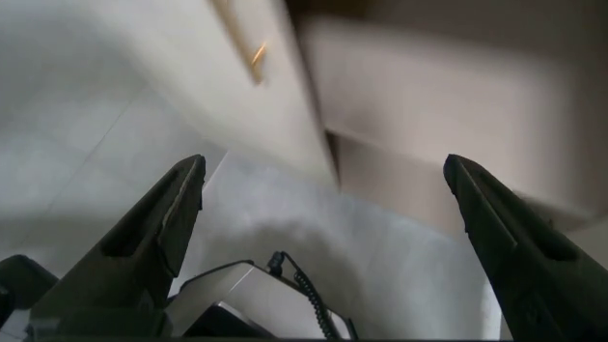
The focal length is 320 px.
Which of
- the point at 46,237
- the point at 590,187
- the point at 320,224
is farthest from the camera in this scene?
the point at 320,224

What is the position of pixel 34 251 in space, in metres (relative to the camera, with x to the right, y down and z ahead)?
(-0.526, 0.157, 0.611)

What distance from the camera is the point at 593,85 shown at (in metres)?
0.444

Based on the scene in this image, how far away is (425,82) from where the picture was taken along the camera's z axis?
0.511 meters

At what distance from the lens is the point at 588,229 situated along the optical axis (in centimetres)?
38.9

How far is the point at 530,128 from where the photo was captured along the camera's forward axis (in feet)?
1.460

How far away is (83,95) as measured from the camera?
1.833 ft

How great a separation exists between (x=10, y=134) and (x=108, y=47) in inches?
8.28

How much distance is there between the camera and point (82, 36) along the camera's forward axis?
20.59 inches

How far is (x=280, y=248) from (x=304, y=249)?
72 mm

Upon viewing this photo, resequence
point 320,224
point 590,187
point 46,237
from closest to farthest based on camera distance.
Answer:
point 590,187 → point 46,237 → point 320,224

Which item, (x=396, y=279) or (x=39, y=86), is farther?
(x=396, y=279)

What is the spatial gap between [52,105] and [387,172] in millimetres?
660

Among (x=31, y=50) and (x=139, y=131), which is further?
(x=139, y=131)

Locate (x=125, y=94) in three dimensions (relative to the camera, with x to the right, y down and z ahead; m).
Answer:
(-0.351, -0.151, 0.622)

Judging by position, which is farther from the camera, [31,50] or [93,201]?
[93,201]

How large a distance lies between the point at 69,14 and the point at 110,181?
1.075 feet

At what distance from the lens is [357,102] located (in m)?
0.527

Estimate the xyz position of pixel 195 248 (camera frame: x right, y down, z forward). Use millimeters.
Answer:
(-335, 242, 978)

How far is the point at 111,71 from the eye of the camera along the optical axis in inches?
22.98

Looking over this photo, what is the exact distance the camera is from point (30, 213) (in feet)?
1.873

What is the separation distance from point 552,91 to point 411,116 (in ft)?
0.650

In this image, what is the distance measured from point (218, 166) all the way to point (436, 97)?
2.380 ft
